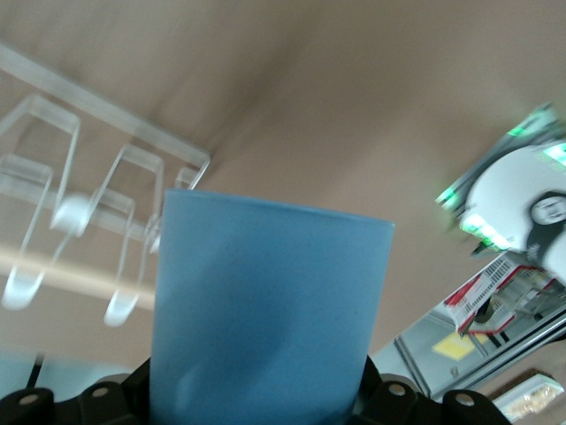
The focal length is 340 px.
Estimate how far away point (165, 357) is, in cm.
9.6
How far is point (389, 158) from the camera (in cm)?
47.0
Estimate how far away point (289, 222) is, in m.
0.084
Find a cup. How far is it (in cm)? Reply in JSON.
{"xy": [265, 310], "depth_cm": 8.7}
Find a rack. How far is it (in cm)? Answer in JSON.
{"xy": [72, 212], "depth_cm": 24.2}
